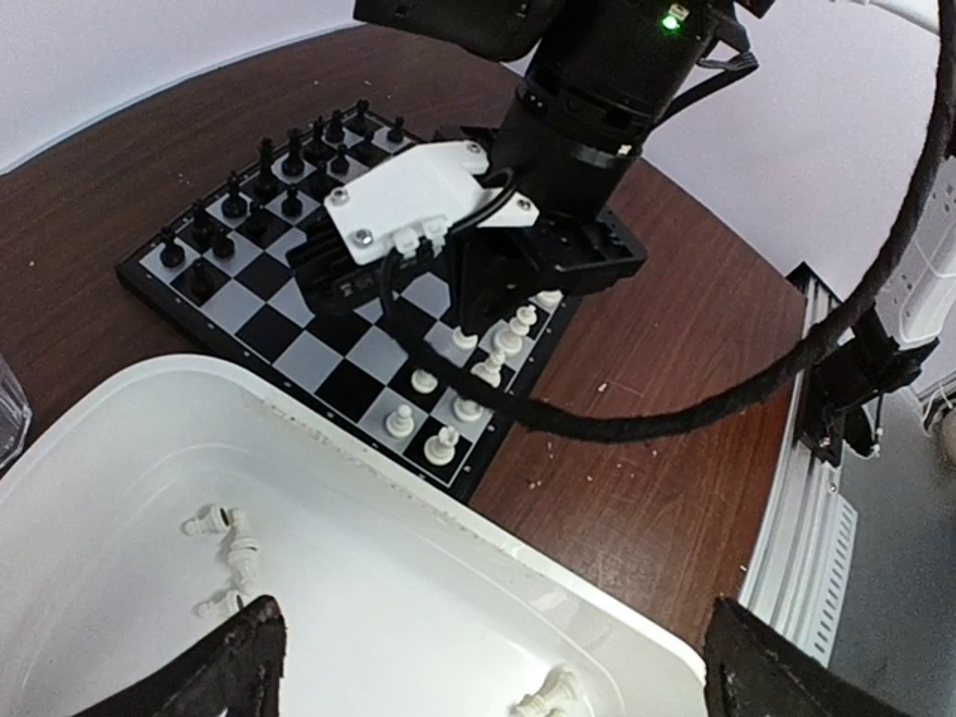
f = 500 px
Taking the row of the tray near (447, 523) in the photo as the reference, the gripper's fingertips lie below it.
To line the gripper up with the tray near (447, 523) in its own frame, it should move 0.021 m to the left and 0.059 m down.
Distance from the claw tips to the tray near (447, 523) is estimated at 0.119 m.
